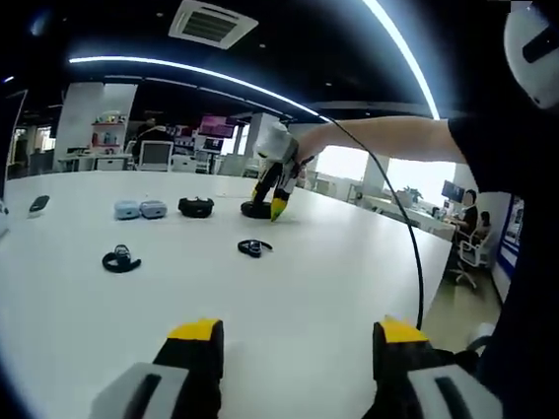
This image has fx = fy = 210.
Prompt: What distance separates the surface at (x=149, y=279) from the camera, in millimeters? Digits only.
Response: 166

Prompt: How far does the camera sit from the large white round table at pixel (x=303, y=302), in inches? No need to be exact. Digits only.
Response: 7

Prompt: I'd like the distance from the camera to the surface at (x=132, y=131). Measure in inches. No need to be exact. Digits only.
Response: 176

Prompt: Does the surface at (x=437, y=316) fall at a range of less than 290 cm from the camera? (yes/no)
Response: yes

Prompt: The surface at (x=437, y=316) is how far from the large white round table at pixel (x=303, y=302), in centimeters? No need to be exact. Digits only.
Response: 181

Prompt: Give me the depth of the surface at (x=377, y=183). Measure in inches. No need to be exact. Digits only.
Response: 174

